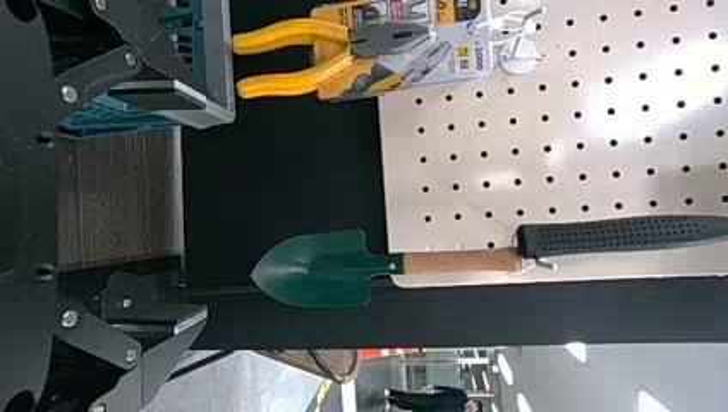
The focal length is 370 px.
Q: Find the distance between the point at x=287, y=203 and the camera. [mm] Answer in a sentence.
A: The camera is 449 mm from the point at x=287, y=203.
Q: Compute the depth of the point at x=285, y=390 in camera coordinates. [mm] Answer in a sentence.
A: It's roughly 2371 mm from the lens.
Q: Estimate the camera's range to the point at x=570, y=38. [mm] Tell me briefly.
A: Estimated at 373 mm.
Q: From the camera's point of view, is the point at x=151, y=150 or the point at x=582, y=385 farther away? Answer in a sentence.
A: I think the point at x=582, y=385.
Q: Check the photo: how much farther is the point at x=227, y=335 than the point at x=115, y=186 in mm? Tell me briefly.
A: Something like 65 mm.
